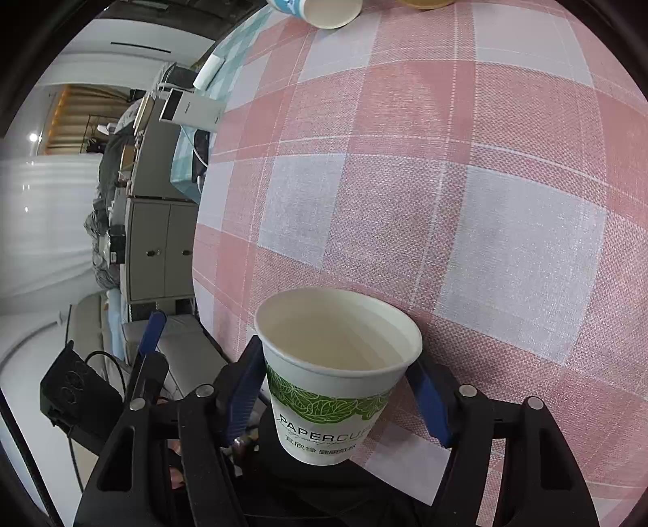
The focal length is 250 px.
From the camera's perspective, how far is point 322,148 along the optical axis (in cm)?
15.9

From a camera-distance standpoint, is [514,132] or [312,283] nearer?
[514,132]

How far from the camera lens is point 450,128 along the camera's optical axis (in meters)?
0.10

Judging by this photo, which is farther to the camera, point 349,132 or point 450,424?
point 349,132

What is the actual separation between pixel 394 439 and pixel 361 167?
18.0 cm

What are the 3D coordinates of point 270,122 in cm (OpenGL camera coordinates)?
(-5.8, 14.9, -19.7)

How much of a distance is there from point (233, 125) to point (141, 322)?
151.3 cm

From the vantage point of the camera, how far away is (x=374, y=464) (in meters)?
0.15

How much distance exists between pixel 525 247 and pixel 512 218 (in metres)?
0.01

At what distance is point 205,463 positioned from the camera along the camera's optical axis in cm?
4.3

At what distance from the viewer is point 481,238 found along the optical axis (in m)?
0.10

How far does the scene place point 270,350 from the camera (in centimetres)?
8.7

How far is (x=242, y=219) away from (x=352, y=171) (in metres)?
0.13

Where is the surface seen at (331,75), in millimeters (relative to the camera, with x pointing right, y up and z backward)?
(-1, 162, -149)

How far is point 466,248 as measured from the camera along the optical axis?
108 mm

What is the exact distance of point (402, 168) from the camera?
12.5 cm

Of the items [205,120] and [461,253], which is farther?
[205,120]
